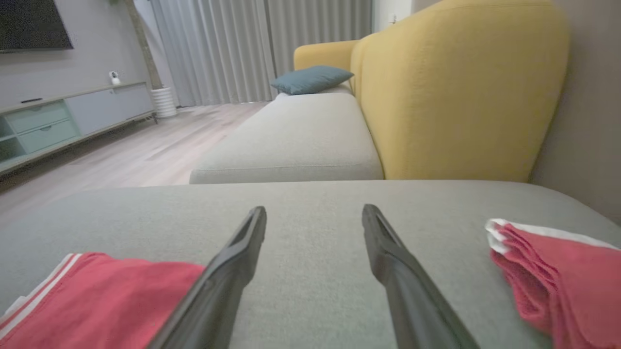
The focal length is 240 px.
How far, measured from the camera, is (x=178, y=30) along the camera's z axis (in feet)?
10.849

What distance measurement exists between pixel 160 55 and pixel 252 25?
1417mm

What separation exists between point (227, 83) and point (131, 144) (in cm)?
192.1

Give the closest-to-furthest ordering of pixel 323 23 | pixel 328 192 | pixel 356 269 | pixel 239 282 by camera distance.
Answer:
pixel 239 282, pixel 356 269, pixel 328 192, pixel 323 23

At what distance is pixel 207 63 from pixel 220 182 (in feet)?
11.996

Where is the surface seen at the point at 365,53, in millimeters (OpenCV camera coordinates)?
(301, -783, 1321)

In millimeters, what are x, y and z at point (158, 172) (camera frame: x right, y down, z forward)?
(-1001, -140, 1551)

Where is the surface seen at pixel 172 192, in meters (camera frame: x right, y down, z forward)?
(-0.276, -0.002, 0.472)

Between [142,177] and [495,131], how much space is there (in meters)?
1.752

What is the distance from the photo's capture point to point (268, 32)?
3230mm

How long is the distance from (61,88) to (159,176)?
1.702 m

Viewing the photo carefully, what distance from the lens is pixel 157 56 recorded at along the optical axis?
3.317 meters

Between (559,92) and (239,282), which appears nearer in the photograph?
(239,282)

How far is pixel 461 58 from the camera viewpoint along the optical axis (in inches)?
16.62

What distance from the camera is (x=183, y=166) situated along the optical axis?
62.83 inches

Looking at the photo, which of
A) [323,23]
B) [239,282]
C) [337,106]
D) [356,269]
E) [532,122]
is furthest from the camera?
[323,23]

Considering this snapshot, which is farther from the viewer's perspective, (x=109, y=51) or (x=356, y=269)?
(x=109, y=51)

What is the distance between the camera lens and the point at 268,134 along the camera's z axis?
2.573 feet

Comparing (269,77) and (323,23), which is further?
(269,77)

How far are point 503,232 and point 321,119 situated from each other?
77.9 cm

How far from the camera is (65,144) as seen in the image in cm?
184.6

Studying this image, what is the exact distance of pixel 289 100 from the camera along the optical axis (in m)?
1.364

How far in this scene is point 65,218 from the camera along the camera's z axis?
0.421 meters
